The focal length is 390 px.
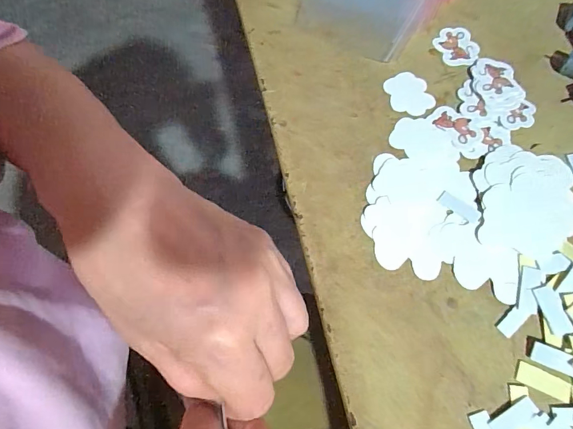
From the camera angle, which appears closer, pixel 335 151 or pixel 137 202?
pixel 137 202

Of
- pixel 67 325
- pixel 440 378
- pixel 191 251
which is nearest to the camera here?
pixel 191 251

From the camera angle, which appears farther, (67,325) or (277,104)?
(277,104)

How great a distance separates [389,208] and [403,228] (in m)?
0.017

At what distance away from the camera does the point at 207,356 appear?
0.154 meters

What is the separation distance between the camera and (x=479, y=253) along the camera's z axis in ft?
0.827

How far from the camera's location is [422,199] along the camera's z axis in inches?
10.66

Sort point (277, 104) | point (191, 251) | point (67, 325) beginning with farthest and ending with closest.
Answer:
point (277, 104)
point (67, 325)
point (191, 251)

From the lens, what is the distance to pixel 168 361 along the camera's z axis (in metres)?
0.181

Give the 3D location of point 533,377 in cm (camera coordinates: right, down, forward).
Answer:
(14.1, 9.4, 22.2)

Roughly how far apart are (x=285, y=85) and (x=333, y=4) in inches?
3.97

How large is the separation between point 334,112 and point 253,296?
0.189 m

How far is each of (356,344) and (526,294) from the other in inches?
4.31

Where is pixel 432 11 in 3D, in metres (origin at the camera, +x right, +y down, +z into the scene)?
(0.124, -0.173, 0.329)

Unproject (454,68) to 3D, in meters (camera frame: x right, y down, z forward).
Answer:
(0.137, -0.119, 0.316)

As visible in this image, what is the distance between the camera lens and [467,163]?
0.917 feet

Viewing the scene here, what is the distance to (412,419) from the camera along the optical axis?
21.8 cm

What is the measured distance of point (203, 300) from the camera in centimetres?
15.4

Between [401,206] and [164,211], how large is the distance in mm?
166

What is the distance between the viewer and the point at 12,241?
26.4 cm

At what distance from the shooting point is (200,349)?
6.04 inches

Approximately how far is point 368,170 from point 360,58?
0.342ft

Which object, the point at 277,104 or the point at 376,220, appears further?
the point at 277,104
